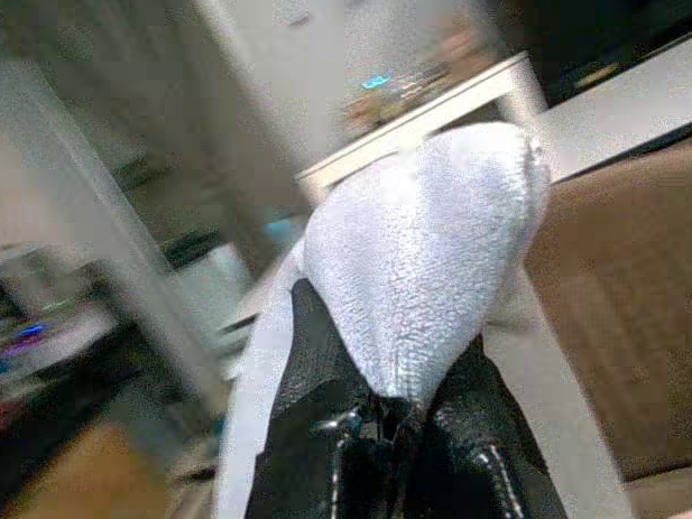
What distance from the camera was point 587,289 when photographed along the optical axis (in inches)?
22.94

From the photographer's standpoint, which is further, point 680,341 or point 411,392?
point 680,341

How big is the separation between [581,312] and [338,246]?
594 mm

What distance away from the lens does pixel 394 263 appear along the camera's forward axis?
0.067 metres

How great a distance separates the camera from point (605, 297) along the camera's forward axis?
22.58 inches

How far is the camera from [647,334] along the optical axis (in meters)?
0.549

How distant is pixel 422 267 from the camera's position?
0.064m

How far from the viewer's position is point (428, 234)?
2.60 inches

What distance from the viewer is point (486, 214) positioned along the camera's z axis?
62 millimetres

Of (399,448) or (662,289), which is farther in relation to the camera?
(662,289)

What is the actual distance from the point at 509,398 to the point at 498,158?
0.110 feet

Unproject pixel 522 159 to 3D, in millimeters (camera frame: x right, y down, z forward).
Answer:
(22, -12, 55)

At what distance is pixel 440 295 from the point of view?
0.062 m

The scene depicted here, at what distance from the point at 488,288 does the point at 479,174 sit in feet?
0.052

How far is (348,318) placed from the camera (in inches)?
2.63

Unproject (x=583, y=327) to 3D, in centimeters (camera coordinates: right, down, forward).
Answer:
(30.4, 8.7, 57.8)

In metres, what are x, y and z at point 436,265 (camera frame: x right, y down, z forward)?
(0.013, 0.001, 0.064)

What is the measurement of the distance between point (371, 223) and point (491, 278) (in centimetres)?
2.1

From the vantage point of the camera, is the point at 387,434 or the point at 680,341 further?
the point at 680,341
